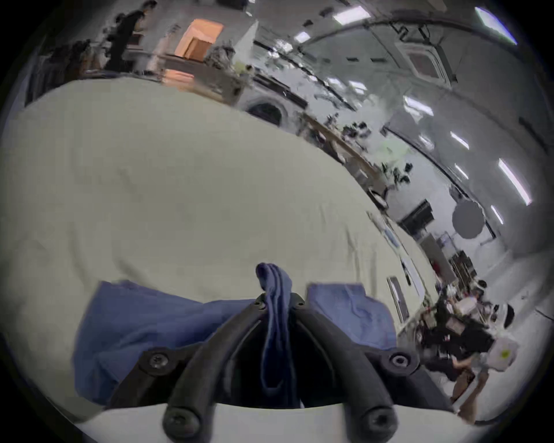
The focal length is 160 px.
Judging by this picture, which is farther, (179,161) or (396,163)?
(396,163)

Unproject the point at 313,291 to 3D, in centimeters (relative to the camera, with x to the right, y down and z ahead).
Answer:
(4.8, 9.2, 20.3)

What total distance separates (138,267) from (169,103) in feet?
1.853

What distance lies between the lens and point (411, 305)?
390 millimetres

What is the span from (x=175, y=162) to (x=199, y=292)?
0.224 meters

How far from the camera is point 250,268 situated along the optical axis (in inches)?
7.98

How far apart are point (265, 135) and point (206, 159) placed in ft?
1.374

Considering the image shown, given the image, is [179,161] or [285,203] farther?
[285,203]

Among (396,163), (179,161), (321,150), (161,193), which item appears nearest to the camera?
(161,193)

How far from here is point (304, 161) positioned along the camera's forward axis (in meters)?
0.674

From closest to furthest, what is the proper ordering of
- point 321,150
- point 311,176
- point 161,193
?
point 161,193
point 311,176
point 321,150

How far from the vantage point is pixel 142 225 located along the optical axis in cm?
14.8

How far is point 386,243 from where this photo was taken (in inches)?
23.86

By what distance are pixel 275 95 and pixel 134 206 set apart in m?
1.490

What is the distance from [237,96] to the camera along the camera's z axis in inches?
44.24

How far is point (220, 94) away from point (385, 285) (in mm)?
2010

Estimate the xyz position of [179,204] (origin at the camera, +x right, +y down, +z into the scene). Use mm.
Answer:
(-133, -24, 199)

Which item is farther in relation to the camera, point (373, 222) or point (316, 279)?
point (373, 222)

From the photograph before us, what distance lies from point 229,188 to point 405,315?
0.576 meters

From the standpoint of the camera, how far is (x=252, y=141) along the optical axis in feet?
1.647

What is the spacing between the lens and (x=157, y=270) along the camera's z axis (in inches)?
5.28

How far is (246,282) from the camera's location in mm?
187

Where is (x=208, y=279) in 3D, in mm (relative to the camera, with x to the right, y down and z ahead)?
(-75, 62, 162)
